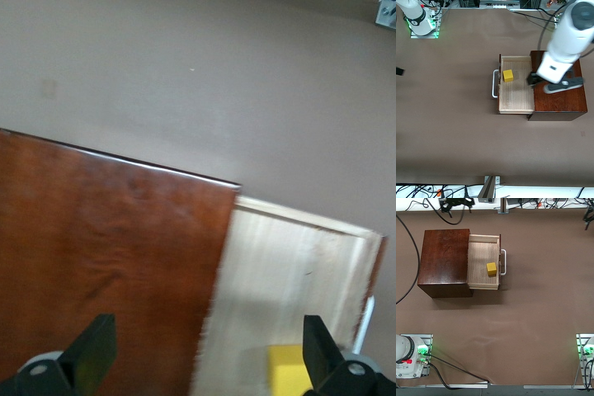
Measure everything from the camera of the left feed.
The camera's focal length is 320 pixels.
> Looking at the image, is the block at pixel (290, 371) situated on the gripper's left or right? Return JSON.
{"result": "right"}
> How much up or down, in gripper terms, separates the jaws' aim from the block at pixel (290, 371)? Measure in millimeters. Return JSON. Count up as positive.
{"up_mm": -170}
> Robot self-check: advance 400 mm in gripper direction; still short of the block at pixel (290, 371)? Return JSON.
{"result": false}
